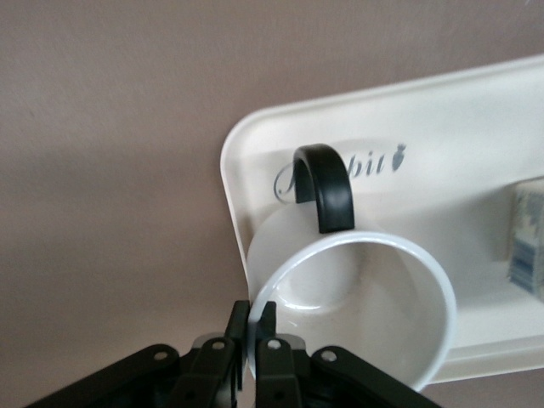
i need the depth for the white cup seen at (365,307)
Round it. Answer in a sentence.
Along the camera's viewing axis, the white cup seen at (365,307) is 21 cm out.
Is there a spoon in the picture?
No, there is no spoon in view.
Give me the range from the camera to the cream tray seen at (256,144). Round it. Answer in a sentence.
Measured from the camera, the cream tray seen at (256,144) is 20 cm away.
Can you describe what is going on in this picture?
A black gripper is at the rim of a white cup with a black handle. The cup is at a pale tray that has grey lettering on it, and a small patterned object is partly visible at the right edge.
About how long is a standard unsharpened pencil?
A standard unsharpened pencil is about 19 centimetres long.
Tell me if the spot at (349,67) is beyond 26 cm from the camera. True or false?
False
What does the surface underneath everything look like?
A plain, brownish-grey flat surface.
The spot at (142,41) closer than the spot at (165,269)? True or false?
True
